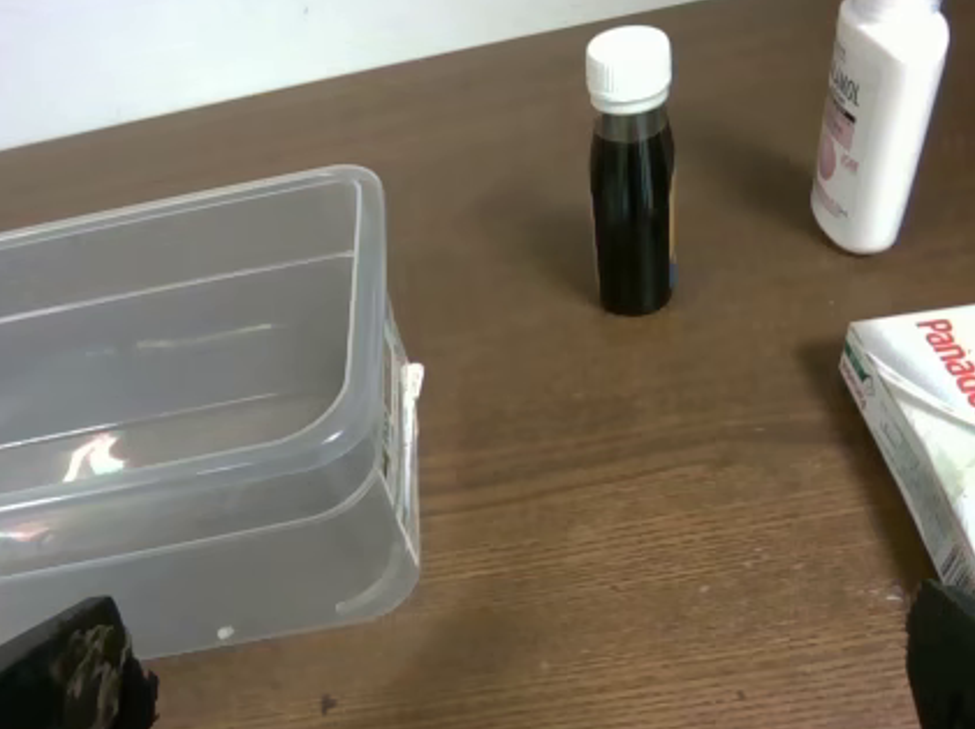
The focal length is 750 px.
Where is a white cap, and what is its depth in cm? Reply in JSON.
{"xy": [628, 61], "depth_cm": 26.5}
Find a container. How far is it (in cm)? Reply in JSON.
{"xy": [84, 403], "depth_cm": 32.5}
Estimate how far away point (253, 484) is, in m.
0.179
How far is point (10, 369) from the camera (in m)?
0.308
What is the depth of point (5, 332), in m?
0.295
